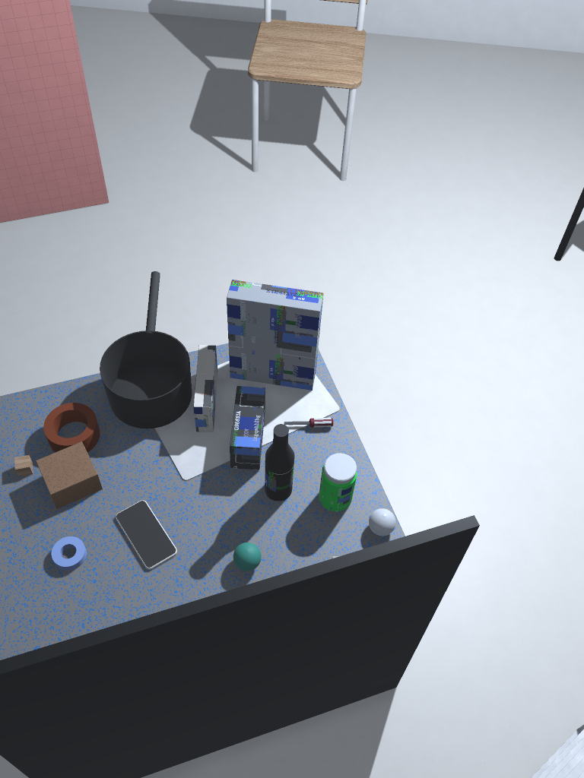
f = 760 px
Is the spot at <277, 446> or is the screwdriver at <314, 422> the farther one from the camera? The screwdriver at <314, 422>.
Distance of the cube at <23, 466> from the lens? Answer in cm. About 164 centimetres.
The box at <205, 388> — depth? Answer in cm. About 170 centimetres.
The spot at <385, 713> is it farther from camera than the spot at <468, 367>? No.
Next: the spot at <239, 354> or the spot at <41, 312>, which is closer to the camera? The spot at <239, 354>.
Find the distance between the spot at <449, 235> and the camera. Answer in cm. About 308 centimetres.
